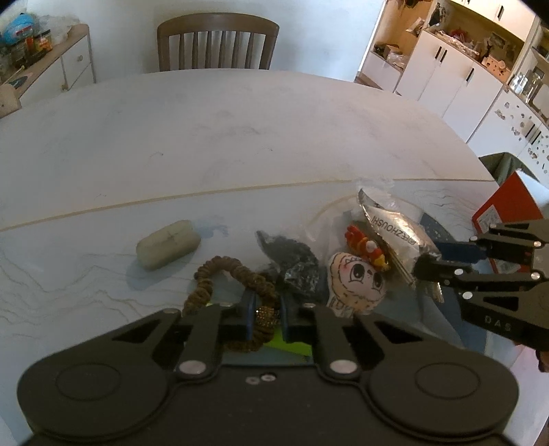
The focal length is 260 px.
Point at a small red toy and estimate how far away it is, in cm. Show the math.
Position in the image: (361, 242)
Edges: (360, 257), (374, 240)
Span in the image = √((374 − 360)² + (257 − 240)²) = 22 px
Actual span ≈ 1.6 cm
Depth = focal length × actual span / span in the image = 260 × 1.6 / 22 = 18.9 cm
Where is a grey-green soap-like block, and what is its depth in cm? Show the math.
Position in the image: (168, 243)
Edges: (159, 229), (175, 261)
Span in the image = √((175 − 159)² + (261 − 229)²) = 36 px
Actual span ≈ 2.7 cm
Depth = focal length × actual span / span in the image = 260 × 2.7 / 36 = 19.5 cm
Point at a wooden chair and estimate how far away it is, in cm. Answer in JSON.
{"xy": [218, 22], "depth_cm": 67.6}
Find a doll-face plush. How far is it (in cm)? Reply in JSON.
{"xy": [357, 278], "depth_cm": 17.1}
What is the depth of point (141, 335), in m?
0.08
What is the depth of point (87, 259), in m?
0.17
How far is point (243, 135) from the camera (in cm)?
28.6
